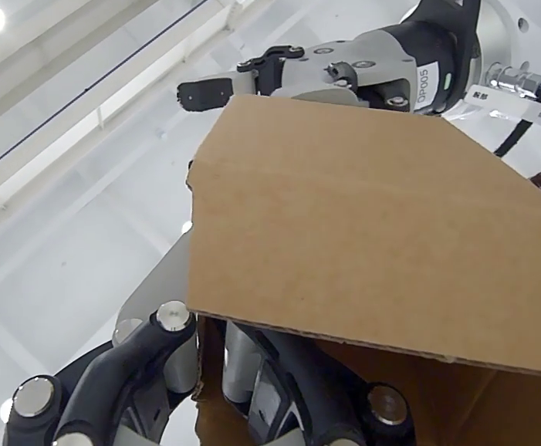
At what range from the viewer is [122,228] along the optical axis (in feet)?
11.605

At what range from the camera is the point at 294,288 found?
7.1cm

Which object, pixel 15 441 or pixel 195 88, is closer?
pixel 15 441

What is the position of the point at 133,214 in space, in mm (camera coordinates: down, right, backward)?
(-90, -1378, -3547)

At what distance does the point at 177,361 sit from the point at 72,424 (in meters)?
0.028

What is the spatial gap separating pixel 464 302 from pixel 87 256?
3.892 meters

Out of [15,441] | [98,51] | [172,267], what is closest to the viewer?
[15,441]

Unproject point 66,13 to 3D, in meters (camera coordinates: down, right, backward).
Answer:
(-1.700, -1.658, -2.713)

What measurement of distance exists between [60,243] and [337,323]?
3.976m

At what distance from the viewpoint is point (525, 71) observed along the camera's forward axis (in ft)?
0.646

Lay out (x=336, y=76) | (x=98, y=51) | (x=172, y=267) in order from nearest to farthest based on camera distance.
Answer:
1. (x=172, y=267)
2. (x=336, y=76)
3. (x=98, y=51)

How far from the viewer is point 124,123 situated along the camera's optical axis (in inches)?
134.71

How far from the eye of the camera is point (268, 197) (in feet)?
0.267

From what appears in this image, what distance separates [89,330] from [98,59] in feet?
8.566

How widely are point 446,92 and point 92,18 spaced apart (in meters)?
3.628

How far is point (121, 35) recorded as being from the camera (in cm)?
333.1

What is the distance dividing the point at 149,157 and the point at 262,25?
1.788 meters

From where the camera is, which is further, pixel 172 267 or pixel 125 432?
pixel 172 267

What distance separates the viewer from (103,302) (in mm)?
3484

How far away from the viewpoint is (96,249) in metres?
3.494

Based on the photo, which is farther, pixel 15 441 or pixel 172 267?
pixel 172 267

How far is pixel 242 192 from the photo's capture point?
8.1 centimetres

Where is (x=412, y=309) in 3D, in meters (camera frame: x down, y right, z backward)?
(0.016, 0.025, -0.071)
